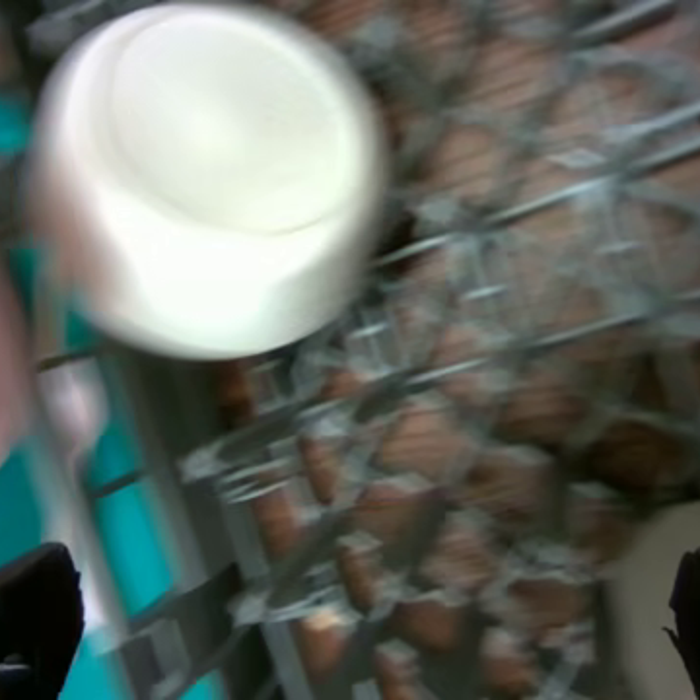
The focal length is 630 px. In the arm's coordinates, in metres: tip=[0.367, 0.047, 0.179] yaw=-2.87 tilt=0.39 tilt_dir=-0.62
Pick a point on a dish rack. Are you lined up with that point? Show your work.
Dish rack: pixel (675, 317)
Where the gripper would land: (486, 379)
Offset right in the image ≈ 0.070 m
Offset up in the image ≈ 0.028 m
Image right, in the arm's axes = (cos(yaw), sin(yaw)) = (cos(-2.87), sin(-2.87)) = (-0.963, -0.268)
Image up, in the arm's axes = (-sin(yaw), cos(yaw)) = (0.268, -0.963)
Move = offset right × image right + offset up × image up = 0.070 × (-0.963, -0.268) + 0.028 × (0.268, -0.963) = (-0.060, -0.046) m
Goal = tip + move = (0.367, 0.047) + (-0.060, -0.046) = (0.307, 0.001) m
Distance to move = √((-0.060)² + (-0.046)²) = 0.076 m
Lined up (within 0.02 m)? 0.076 ≥ 0.02, so no
